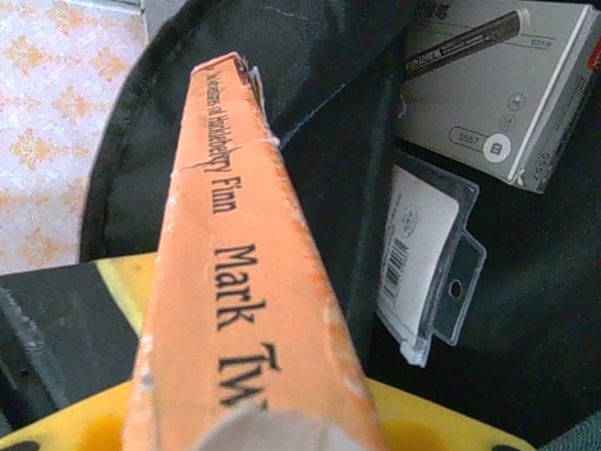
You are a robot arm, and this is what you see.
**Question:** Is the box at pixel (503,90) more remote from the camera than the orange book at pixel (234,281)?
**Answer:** yes

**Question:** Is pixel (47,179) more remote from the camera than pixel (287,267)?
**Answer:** yes

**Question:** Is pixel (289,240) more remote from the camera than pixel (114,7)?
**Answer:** no

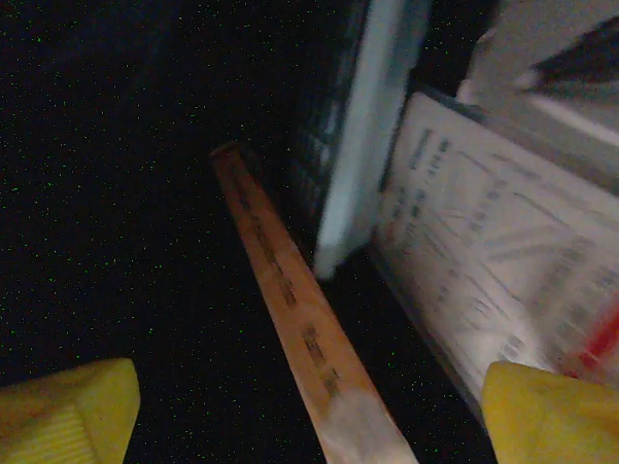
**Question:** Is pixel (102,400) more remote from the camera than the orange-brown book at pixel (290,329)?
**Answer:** no

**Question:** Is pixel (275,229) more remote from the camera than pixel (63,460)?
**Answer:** yes

